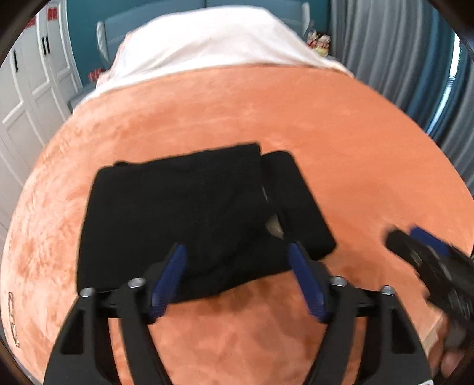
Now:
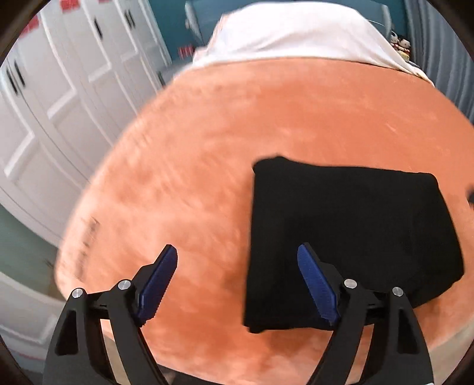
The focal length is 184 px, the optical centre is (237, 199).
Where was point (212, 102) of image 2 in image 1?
[84, 147]
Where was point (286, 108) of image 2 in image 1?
[143, 145]
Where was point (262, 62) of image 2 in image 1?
[150, 84]
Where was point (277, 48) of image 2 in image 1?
[171, 64]
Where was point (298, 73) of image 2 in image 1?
[179, 91]
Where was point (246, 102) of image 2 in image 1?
[110, 144]
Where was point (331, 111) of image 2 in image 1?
[194, 137]
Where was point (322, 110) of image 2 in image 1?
[183, 139]
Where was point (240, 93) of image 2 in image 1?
[109, 131]
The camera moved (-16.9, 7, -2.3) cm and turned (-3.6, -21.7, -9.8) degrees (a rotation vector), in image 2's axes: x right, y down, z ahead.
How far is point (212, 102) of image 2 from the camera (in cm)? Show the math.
In image 1: (84, 147)
Lens distortion: too large to triangulate
Depth ~ 53.2 cm
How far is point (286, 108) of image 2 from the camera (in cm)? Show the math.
In image 1: (143, 145)
Lens distortion: too large to triangulate
Depth ~ 42.7 cm
